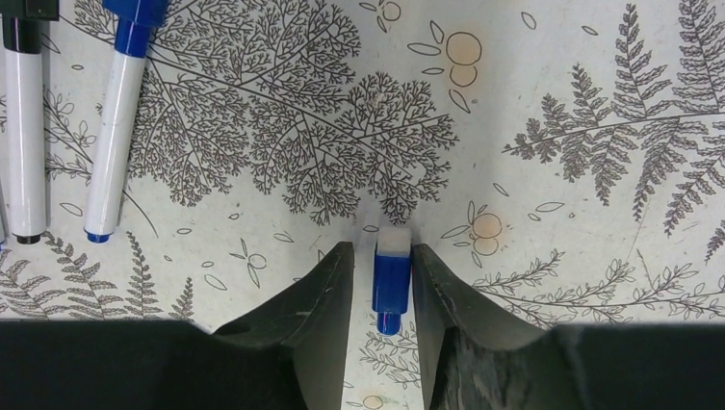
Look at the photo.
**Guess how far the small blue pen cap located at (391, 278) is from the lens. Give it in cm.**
The depth is 14.5 centimeters.

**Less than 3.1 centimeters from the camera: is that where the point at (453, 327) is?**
no

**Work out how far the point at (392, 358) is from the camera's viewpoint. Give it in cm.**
17.0 centimeters.

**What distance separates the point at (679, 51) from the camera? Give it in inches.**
It's about 4.6 inches away.

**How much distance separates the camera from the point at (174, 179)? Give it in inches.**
6.0 inches.

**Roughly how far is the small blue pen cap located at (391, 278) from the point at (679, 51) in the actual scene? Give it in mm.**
approx 114 millimeters

